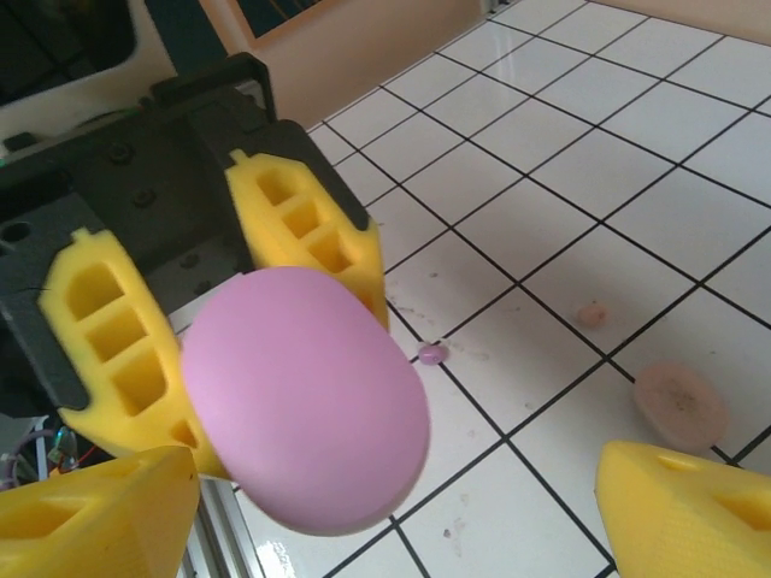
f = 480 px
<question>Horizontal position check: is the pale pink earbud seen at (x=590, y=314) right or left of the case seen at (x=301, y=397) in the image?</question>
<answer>right</answer>
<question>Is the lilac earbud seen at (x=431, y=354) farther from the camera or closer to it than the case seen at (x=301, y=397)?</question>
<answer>farther</answer>
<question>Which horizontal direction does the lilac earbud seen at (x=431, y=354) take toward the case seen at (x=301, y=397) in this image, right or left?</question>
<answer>left</answer>
